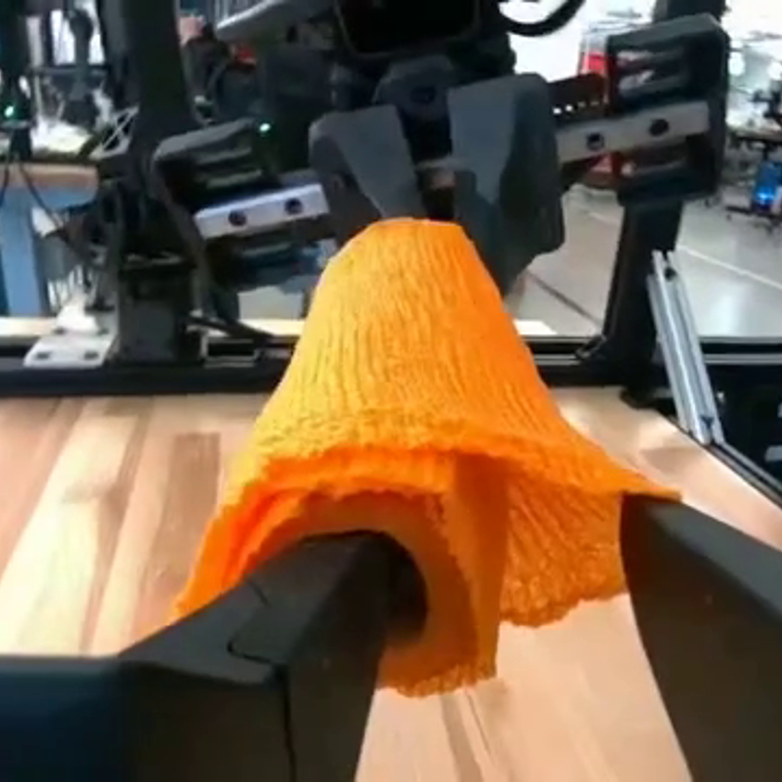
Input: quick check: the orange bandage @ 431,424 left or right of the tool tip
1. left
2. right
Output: 1
